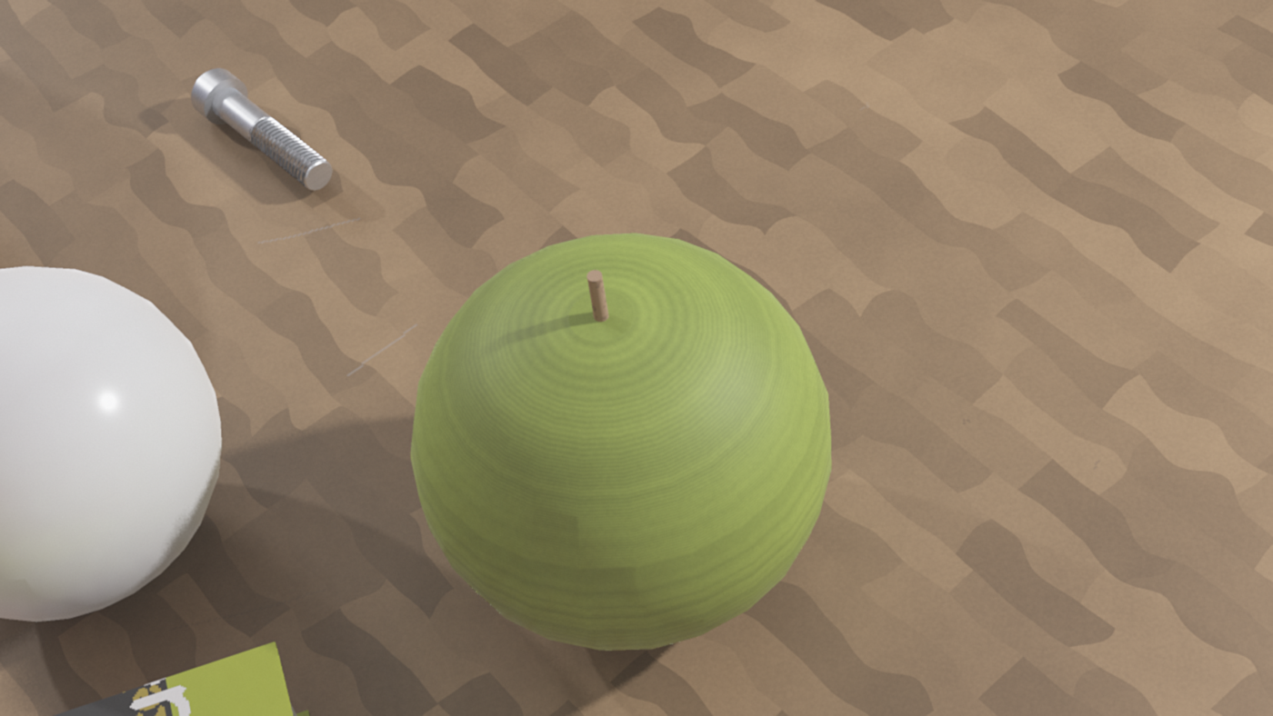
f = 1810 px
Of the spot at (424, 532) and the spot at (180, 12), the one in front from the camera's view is the spot at (424, 532).
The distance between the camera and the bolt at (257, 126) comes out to 42.8 cm.
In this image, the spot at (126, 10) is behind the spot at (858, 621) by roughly 13.5 cm.
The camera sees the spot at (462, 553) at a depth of 31.0 cm.
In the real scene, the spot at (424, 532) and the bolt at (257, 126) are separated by 12.1 cm, point to point.
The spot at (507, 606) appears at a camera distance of 31.2 cm.
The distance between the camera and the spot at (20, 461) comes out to 31.0 cm.
